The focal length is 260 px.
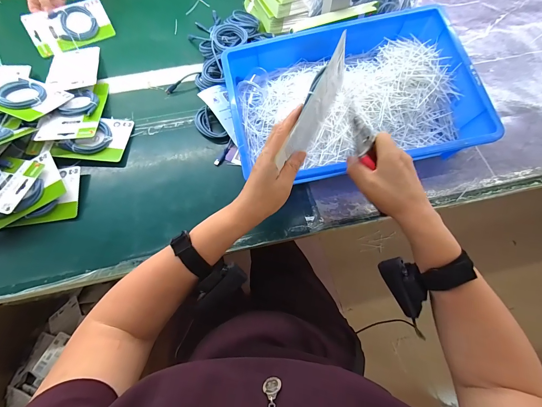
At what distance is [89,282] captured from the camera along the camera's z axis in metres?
0.423

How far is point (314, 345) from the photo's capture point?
0.413 m

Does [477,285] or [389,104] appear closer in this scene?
[477,285]

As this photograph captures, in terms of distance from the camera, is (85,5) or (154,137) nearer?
(154,137)

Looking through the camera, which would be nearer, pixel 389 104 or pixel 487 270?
pixel 389 104

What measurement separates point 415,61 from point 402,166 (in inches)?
11.99

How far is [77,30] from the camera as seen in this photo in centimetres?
62.6

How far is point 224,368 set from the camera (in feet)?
0.851

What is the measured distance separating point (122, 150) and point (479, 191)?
0.682 meters

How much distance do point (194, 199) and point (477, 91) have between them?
0.532m

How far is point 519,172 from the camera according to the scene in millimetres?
466

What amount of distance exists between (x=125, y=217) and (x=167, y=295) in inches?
8.19

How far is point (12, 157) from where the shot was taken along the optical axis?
0.477 meters

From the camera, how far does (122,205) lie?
467 millimetres

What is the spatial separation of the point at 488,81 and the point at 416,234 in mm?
494

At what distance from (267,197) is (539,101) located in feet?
2.117

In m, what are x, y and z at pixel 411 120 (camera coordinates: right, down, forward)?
(0.263, -0.155, 0.474)

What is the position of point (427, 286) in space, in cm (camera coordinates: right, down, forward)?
(18.7, 9.8, 30.7)

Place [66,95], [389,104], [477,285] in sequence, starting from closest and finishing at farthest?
[477,285] → [389,104] → [66,95]

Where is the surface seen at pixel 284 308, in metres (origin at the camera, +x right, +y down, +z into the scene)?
(0.028, 0.227, 0.561)

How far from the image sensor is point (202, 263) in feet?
1.064

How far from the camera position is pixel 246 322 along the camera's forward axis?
42.9cm

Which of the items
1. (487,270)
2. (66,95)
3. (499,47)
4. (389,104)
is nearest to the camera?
(389,104)
